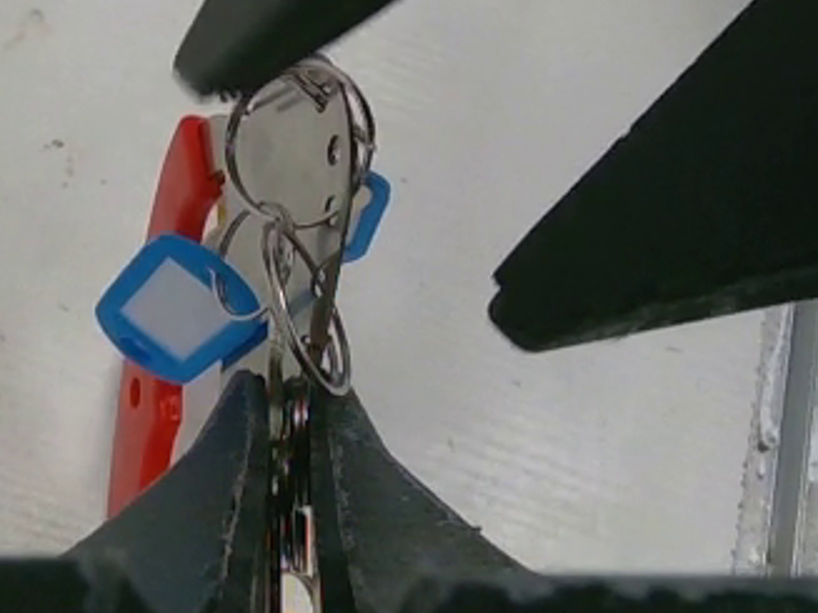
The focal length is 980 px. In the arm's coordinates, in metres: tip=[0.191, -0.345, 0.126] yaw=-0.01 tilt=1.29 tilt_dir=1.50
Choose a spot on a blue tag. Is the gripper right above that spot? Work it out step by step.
Blue tag: pixel (163, 316)
Where the gripper would land: (301, 393)
Gap right in the image: about -0.022 m
Gap up in the image: about 0.013 m
Image right, in the arm's axes = (cos(yaw), sin(yaw)) = (cos(-0.01), sin(-0.01)) = (1.000, -0.010)
Image up, in the arm's axes = (-sin(yaw), cos(yaw)) = (0.010, 1.000)
Move = gap right * image right + gap up * image up = -0.022 * (1.000, -0.010) + 0.013 * (0.010, 1.000) = (-0.022, 0.013) m
New position = tip + move = (0.191, -0.345) + (-0.022, 0.013) = (0.169, -0.332) m
Length of the move = sqrt((-0.022)^2 + 0.013^2) = 0.026 m
Lined up (within 0.02 m)? 0.026 >= 0.02, so no
